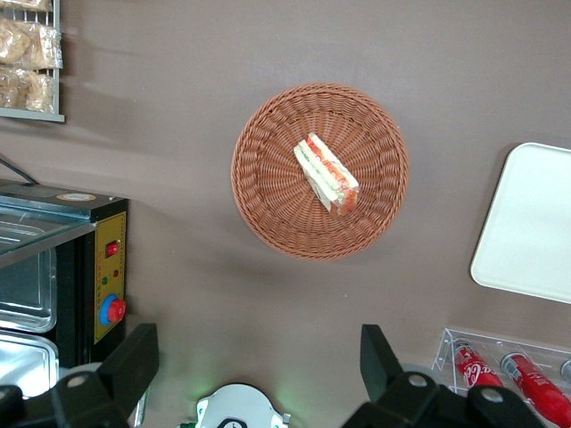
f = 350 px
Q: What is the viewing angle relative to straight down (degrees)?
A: about 13°
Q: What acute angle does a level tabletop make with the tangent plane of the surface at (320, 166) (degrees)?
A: about 50°
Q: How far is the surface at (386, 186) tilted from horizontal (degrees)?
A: about 52°
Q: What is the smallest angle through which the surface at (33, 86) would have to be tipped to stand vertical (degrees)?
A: about 79°
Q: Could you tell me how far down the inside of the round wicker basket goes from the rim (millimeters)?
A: about 43 mm
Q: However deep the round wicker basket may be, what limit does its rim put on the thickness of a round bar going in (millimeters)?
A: about 276 mm
